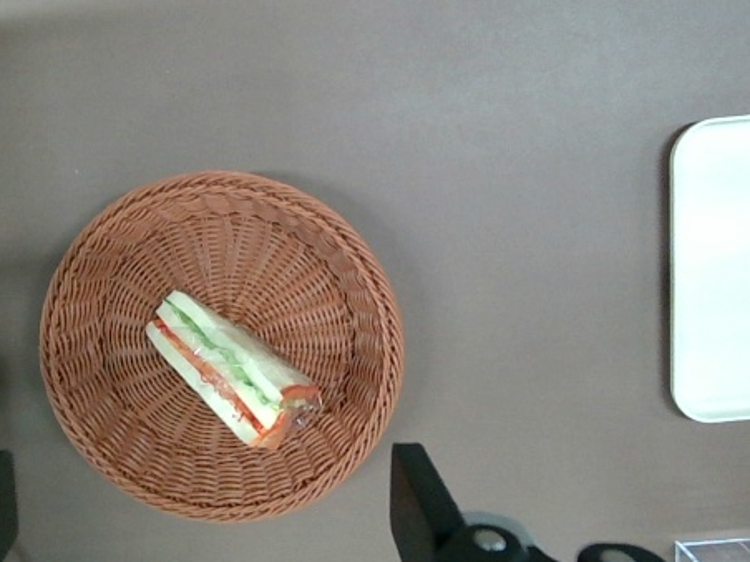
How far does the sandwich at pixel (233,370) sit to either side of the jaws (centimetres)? From here, 2.8 cm left.
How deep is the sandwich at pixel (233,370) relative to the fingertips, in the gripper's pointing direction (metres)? About 0.301 m.
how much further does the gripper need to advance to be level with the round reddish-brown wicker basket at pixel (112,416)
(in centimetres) That'd be 37.1 cm.
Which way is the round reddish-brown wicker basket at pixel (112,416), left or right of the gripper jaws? For the round reddish-brown wicker basket at pixel (112,416), it's left.
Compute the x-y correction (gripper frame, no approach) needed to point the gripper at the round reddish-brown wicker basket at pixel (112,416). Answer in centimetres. To center the round reddish-brown wicker basket at pixel (112,416) on the tool axis, the gripper moves 14.0 cm left and 16.4 cm down.
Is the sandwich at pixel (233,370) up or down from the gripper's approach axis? In the end effector's frame, the vertical direction toward the sandwich at pixel (233,370) is down.
